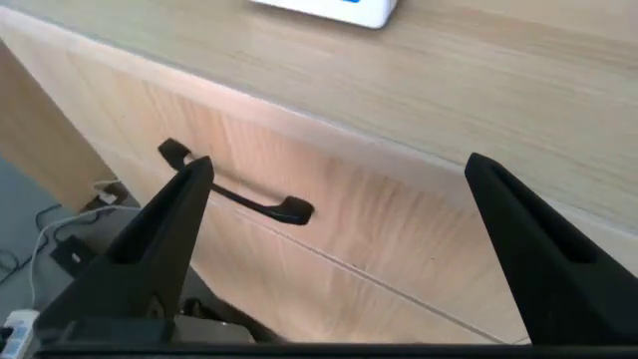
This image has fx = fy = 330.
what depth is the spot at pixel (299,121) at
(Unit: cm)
16.2cm

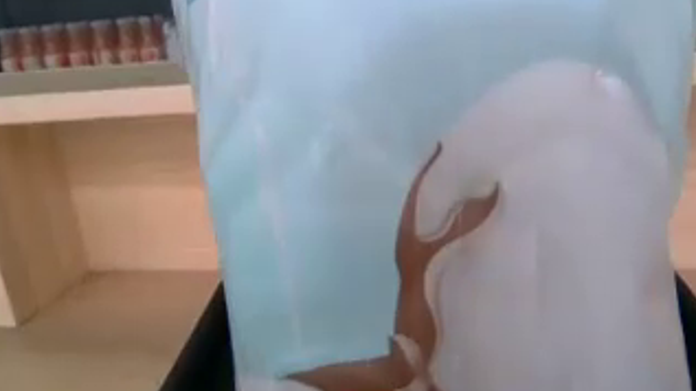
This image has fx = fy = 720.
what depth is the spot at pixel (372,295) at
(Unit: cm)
7.1cm

